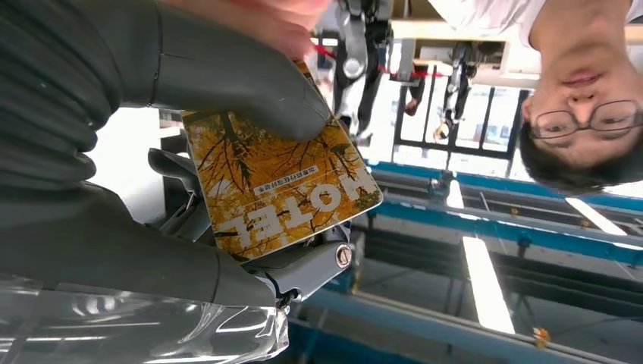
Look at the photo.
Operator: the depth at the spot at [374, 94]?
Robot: 174.3 centimeters
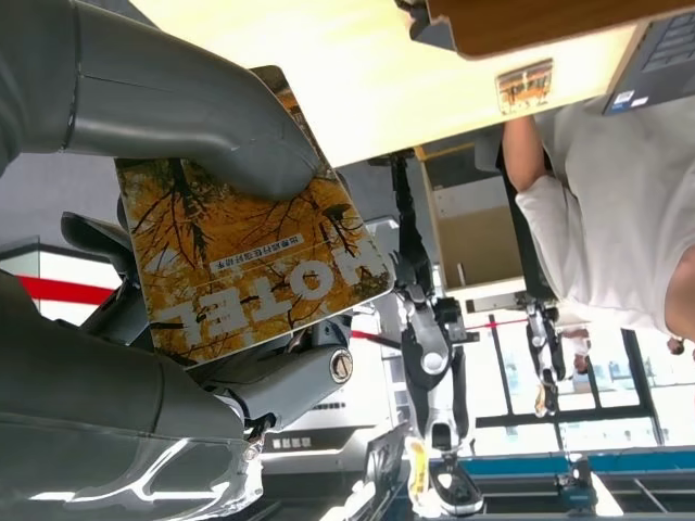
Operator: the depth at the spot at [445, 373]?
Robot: 185.2 centimeters
